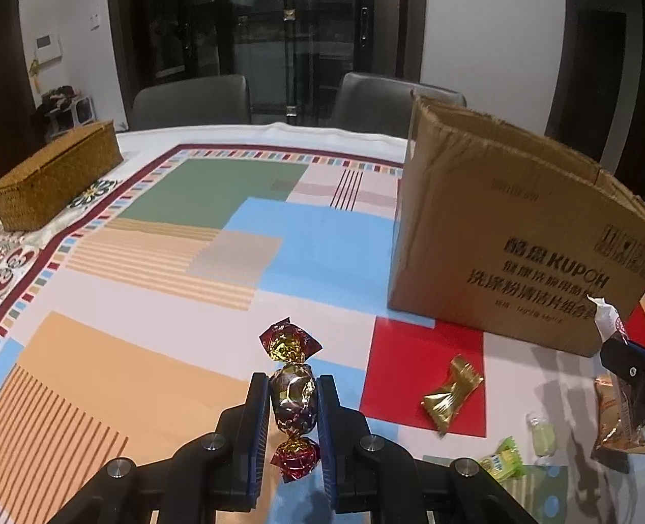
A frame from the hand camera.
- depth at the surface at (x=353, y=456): 7 centimetres.
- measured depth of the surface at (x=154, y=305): 24 centimetres.
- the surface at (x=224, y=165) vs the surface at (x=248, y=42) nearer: The surface at (x=224, y=165).
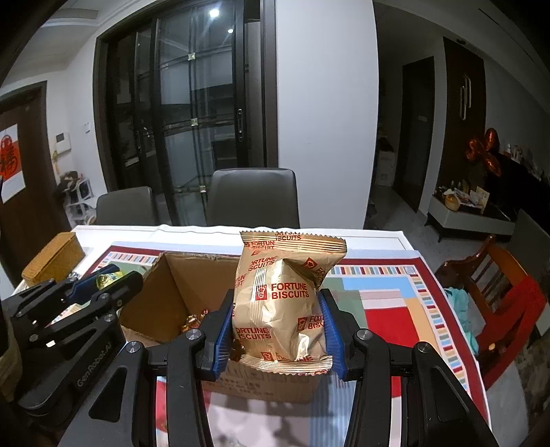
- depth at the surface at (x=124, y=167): 158 centimetres.
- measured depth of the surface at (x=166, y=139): 131 centimetres.
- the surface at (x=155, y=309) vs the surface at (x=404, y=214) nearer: The surface at (x=155, y=309).
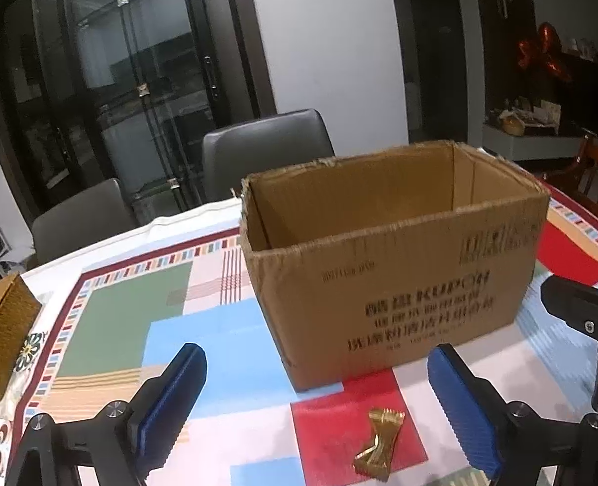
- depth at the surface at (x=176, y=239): 56 centimetres.
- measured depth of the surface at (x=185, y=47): 111 centimetres.
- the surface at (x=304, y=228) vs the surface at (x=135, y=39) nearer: The surface at (x=304, y=228).
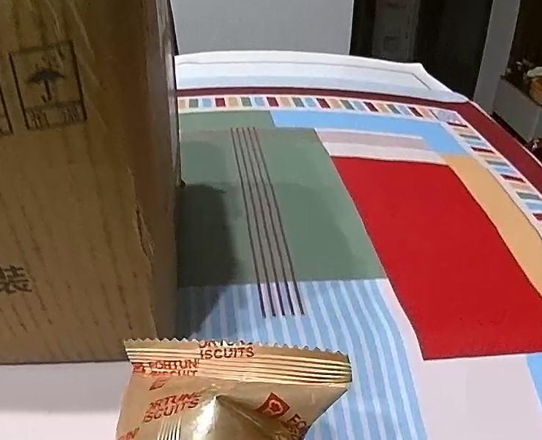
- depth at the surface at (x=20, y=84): 10 centimetres.
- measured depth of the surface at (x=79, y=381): 17 centimetres.
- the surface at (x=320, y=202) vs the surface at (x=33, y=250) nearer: The surface at (x=33, y=250).
